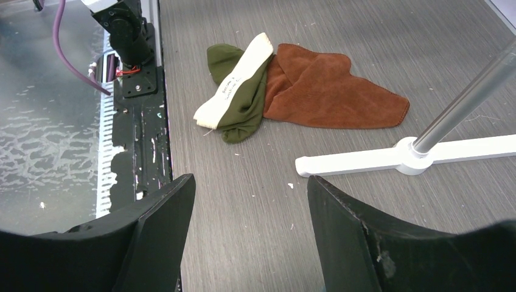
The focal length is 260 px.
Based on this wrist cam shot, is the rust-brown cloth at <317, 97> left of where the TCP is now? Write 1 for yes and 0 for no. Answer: 0
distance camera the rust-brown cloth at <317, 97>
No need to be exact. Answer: 0.44m
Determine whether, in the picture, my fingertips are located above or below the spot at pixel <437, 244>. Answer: above
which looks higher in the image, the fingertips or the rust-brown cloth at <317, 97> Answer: the rust-brown cloth at <317, 97>
